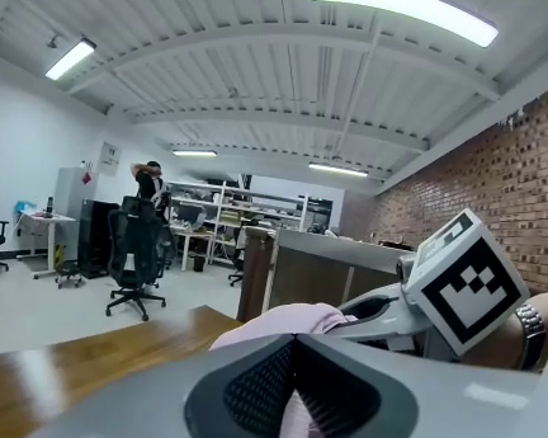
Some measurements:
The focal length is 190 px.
The spot at pixel [298, 340] is how far from the camera? Tell me briefly.
Answer:
Roughly 8.9 cm.
The spot at pixel [198, 377] is how far from the camera? Tell me briefly.
Answer:
Roughly 5.7 cm.
The spot at pixel [392, 372] is how far from the camera? Tell me briefly.
Answer:
Roughly 5.1 cm.
The spot at pixel [242, 382] is how far from the camera? Tell me briefly.
Answer:
Roughly 6.0 cm.
The spot at pixel [203, 361] is how far from the camera? Tell me briefly.
Answer:
Roughly 6.9 cm.
The spot at pixel [182, 375] is how far from the camera? Tell me briefly.
Answer:
Roughly 5.8 cm.
